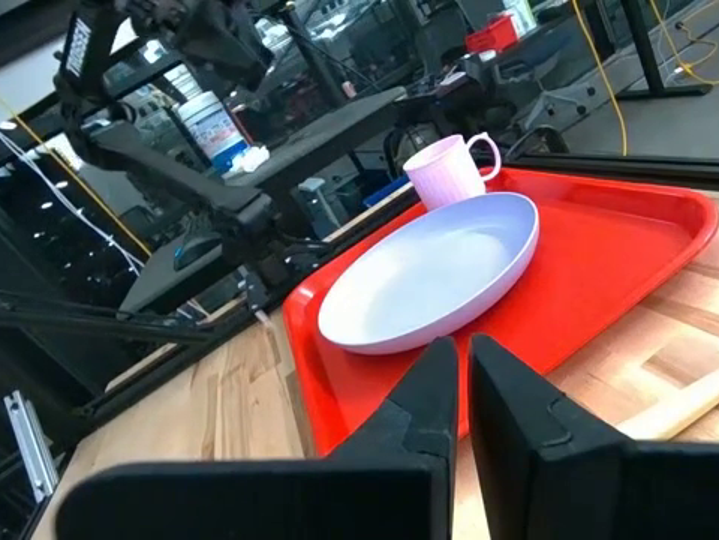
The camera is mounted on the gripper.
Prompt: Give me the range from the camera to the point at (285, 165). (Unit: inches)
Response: 44.4 inches

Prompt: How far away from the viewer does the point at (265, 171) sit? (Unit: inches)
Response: 45.0 inches

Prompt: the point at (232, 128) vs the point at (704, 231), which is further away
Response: the point at (232, 128)

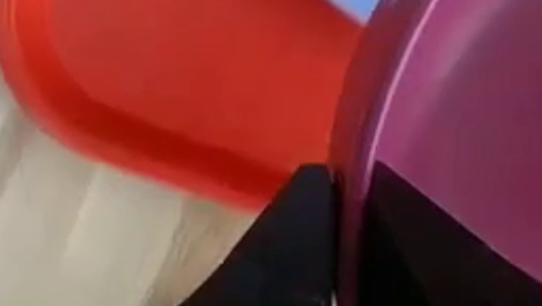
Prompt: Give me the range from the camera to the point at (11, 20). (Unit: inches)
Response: 10.6 inches

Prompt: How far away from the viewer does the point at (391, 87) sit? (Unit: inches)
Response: 3.4 inches

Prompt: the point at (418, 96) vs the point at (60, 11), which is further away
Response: the point at (60, 11)

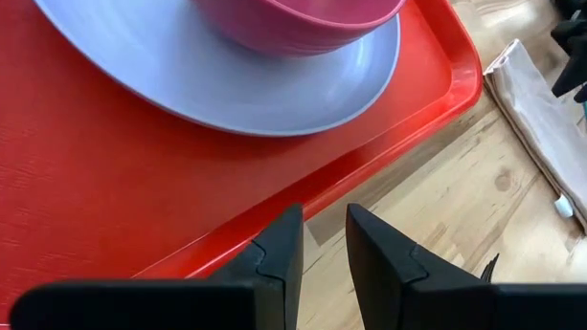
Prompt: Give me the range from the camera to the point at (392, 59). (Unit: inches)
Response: 9.2 inches

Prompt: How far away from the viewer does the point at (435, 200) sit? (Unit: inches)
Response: 10.4 inches

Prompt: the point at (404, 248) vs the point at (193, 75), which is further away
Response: the point at (193, 75)

